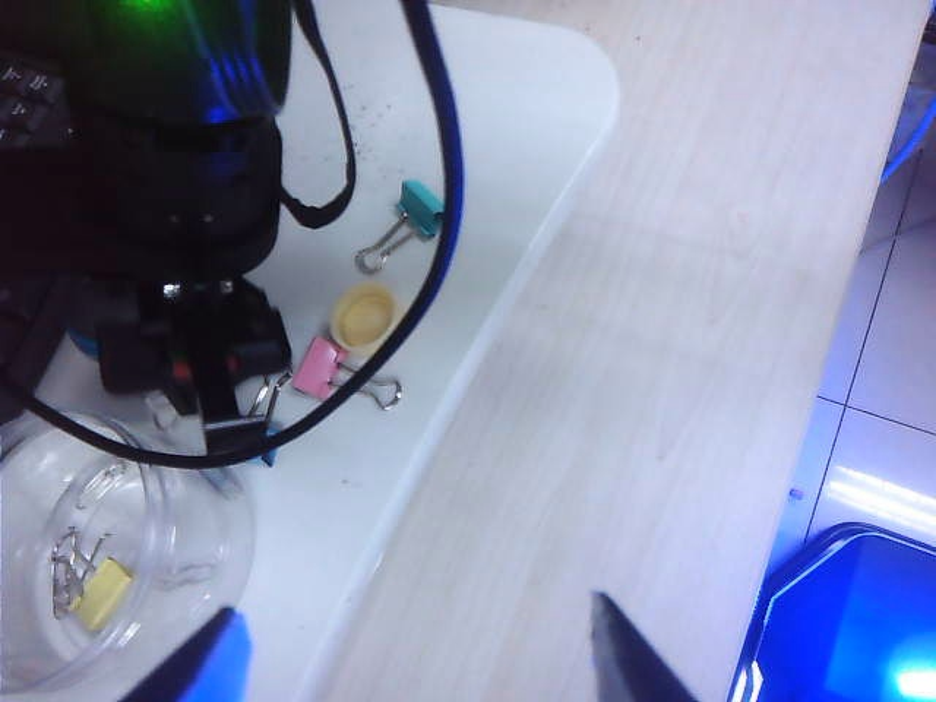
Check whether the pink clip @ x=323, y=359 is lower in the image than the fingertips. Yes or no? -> No
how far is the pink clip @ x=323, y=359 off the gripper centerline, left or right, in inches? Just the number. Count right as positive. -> -2.6
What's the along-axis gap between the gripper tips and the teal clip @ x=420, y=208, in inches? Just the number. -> 9.9
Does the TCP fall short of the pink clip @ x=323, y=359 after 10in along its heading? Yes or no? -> No
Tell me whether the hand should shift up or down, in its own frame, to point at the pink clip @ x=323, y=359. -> down
